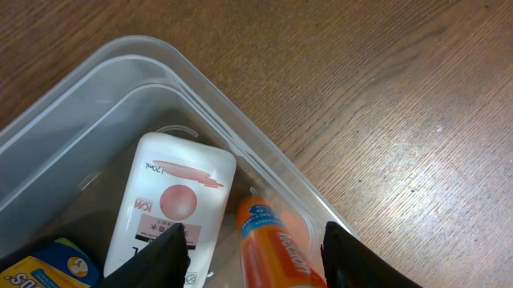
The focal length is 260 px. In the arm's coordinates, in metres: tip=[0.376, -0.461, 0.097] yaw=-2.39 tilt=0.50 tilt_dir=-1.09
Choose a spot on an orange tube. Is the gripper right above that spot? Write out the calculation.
Orange tube: at (269, 246)
Where the gripper would land: (236, 192)
Error right in the image ~ 0.008 m
Error up in the image ~ -0.009 m
Image right, in the arm's axes = (cos(yaw), sin(yaw)) = (cos(-2.39), sin(-2.39)) = (-0.731, -0.683)
Image up, in the arm's axes = (-sin(yaw), cos(yaw)) = (0.683, -0.731)
Move = error right * image right + error up * image up = 0.008 * (-0.731, -0.683) + (-0.009) * (0.683, -0.731) = (-0.012, 0.001) m
Goal = tip + move = (0.376, -0.461) + (-0.012, 0.001) = (0.364, -0.460) m
Length of the move = sqrt((-0.012)**2 + 0.001**2) = 0.012 m
Lined up (within 0.02 m)? 0.012 < 0.02, so yes
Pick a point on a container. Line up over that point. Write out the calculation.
Container: at (54, 204)
Where the gripper would land: (236, 192)
Error right in the image ~ -0.119 m
Error up in the image ~ -0.004 m
Image right, in the arm's axes = (cos(yaw), sin(yaw)) = (cos(-2.39), sin(-2.39)) = (-0.731, -0.683)
Image up, in the arm's axes = (-sin(yaw), cos(yaw)) = (0.683, -0.731)
Move = error right * image right + error up * image up = -0.119 * (-0.731, -0.683) + (-0.004) * (0.683, -0.731) = (0.084, 0.084) m
Goal = tip + move = (0.376, -0.461) + (0.084, 0.084) = (0.460, -0.377) m
Length of the move = sqrt(0.084**2 + 0.084**2) = 0.119 m
Lined up already (within 0.02 m)? 0.119 >= 0.02, so no
